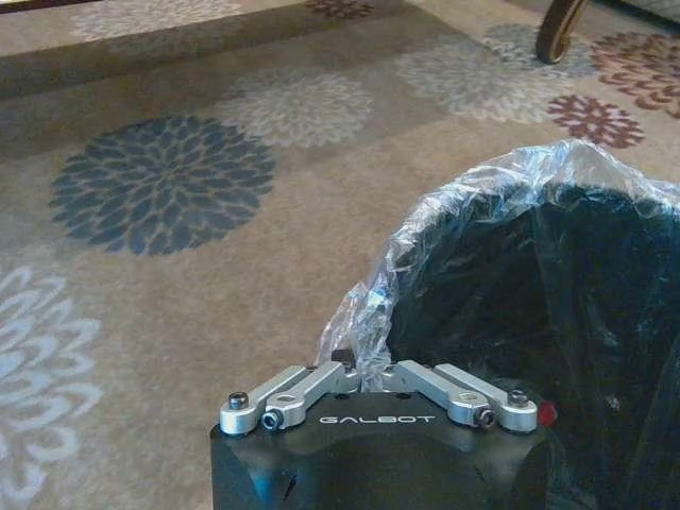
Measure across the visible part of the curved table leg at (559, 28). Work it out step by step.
Physical span ≈ 7.5 cm
Edges: (543, 22), (570, 33)
Span in pixels = √((570 − 543)² + (33 − 22)²) = 29 px
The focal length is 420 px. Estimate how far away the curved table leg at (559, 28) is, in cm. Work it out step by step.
Depth = focal length × physical span / span in pixels = 420 × 7.5 / 29 = 108.6 cm
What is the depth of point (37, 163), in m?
0.750
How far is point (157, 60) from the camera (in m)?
1.011
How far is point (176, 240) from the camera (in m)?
0.657
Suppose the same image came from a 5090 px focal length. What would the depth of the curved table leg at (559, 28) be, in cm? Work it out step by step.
Depth = focal length × physical span / span in pixels = 5090 × 7.5 / 29 = 1316.4 cm
